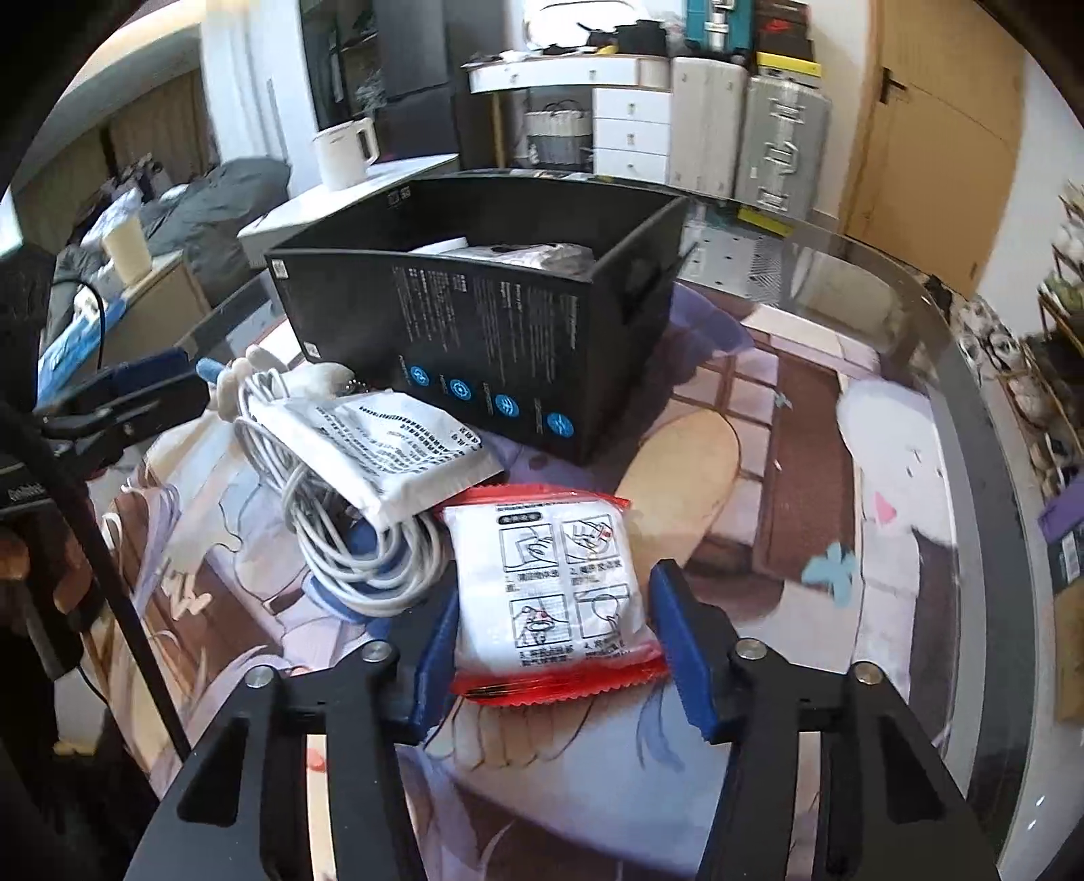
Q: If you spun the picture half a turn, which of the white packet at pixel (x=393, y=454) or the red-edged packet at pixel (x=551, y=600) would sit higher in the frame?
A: the red-edged packet
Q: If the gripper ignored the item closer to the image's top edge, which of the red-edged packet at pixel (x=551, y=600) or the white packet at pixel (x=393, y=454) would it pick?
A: the red-edged packet
